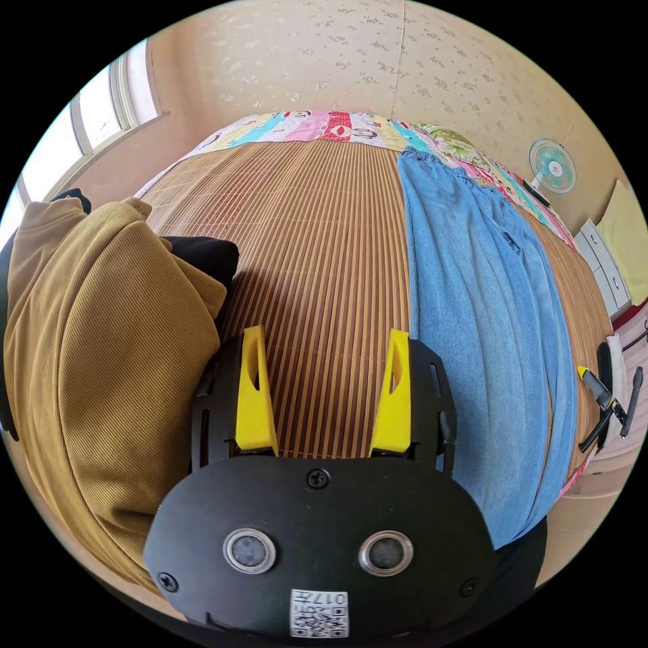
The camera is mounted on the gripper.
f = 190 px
**How far into the scene is the point at [262, 275], counting from the camera? Measure in cm.**
It's roughly 20.9 cm from the lens.

**How far does the camera sit from the point at [283, 266]? Measure in cm.**
About 21.3 cm from the camera.

**Give me the depth of the point at [370, 174]. Measure in cm.**
I'd say 31.8 cm.

